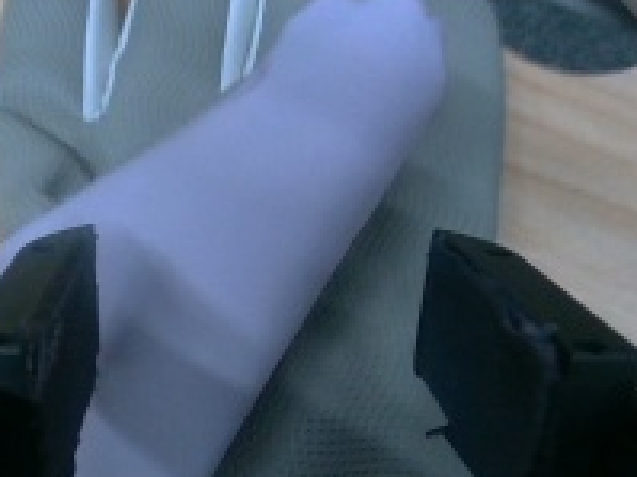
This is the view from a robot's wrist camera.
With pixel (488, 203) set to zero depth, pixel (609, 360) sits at -7.4 cm.
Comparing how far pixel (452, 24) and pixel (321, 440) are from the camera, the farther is pixel (452, 24).
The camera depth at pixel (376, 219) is 14.4 cm.
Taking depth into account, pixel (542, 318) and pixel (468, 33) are 10.3 cm apart.
